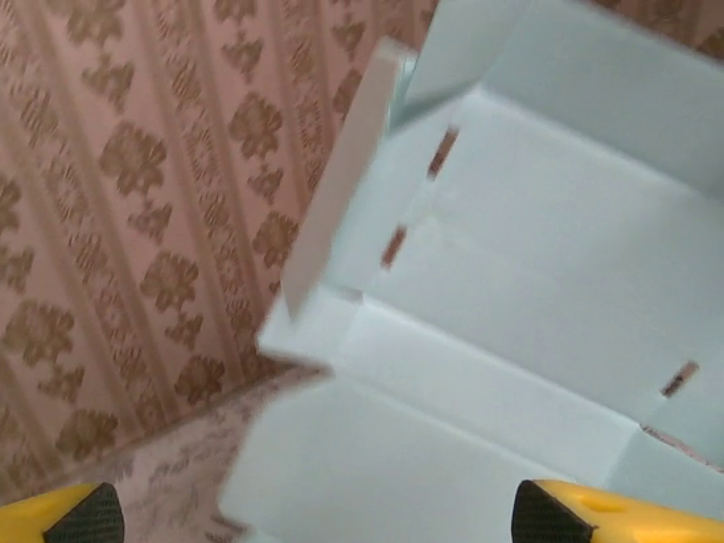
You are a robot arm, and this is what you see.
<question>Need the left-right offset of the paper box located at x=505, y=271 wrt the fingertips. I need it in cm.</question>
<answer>8.2 centimeters right</answer>
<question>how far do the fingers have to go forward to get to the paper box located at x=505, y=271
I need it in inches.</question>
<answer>5.3 inches</answer>
